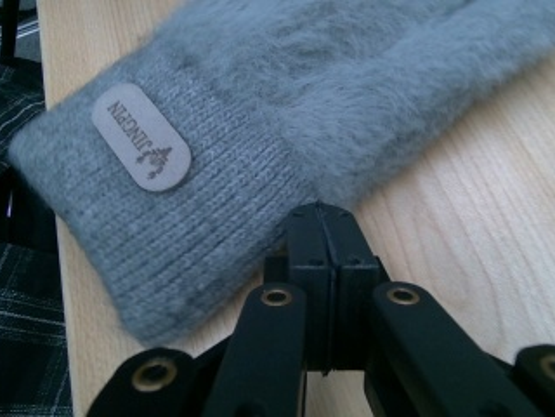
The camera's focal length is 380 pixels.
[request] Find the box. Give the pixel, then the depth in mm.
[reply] No box in view, so I can't say.
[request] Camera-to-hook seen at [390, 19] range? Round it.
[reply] I can't answer that: there isn't a hook in the photo.
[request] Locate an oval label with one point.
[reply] [141, 136]
